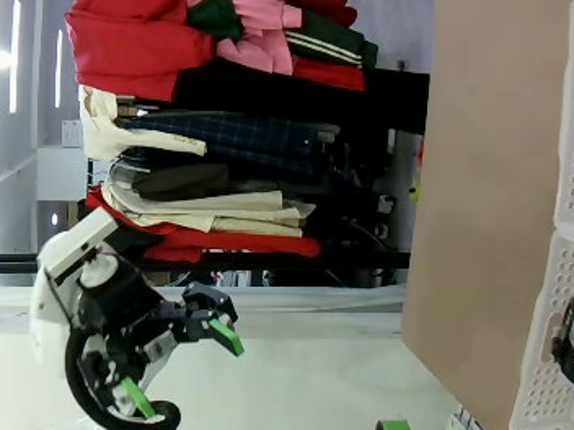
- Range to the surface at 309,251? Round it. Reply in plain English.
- Relative to the camera, the surface at 309,251 sits at a depth of 206 centimeters.
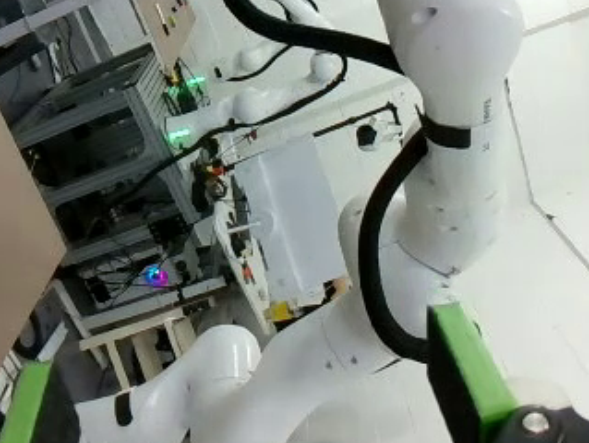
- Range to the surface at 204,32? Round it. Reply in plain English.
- Relative to the camera, the surface at 204,32 sits at a depth of 357 centimeters.
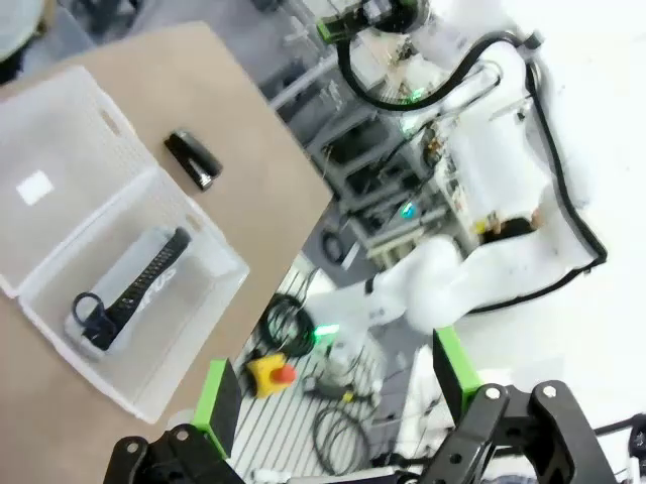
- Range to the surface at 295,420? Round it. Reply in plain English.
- Relative to the camera, the surface at 295,420 sits at a depth of 79 centimeters.
